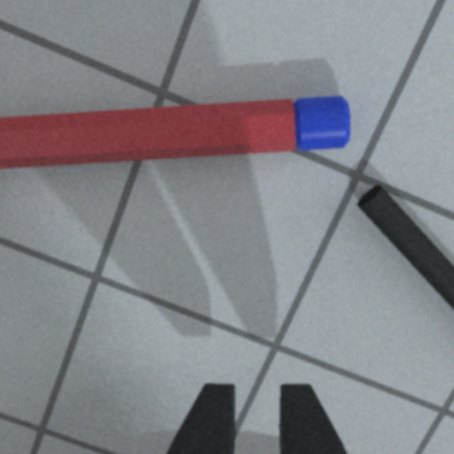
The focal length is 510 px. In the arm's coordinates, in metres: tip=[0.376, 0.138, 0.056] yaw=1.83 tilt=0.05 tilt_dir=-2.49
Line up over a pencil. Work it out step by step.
Pencil: pixel (116, 135)
Going straight down, the gripper lands at: (258, 366)
Gap right in the picture ≈ -0.026 m
Gap up in the picture ≈ 0.051 m
Picture right, in the arm's axes = (cos(yaw), sin(yaw)) = (cos(1.83), sin(1.83)) = (-0.256, 0.967)
Picture up, in the arm's axes = (-sin(yaw), cos(yaw)) = (-0.967, -0.256)
Move = gap right * picture right + gap up * picture up = -0.026 * (-0.256, 0.967) + 0.051 * (-0.967, -0.256) = (-0.043, -0.038) m
Goal = tip + move = (0.376, 0.138) + (-0.043, -0.038) = (0.333, 0.100) m
Length of the move = sqrt((-0.043)^2 + (-0.038)^2) = 0.057 m
Lined up before the move (within 0.02 m)? 0.057 >= 0.02, so no
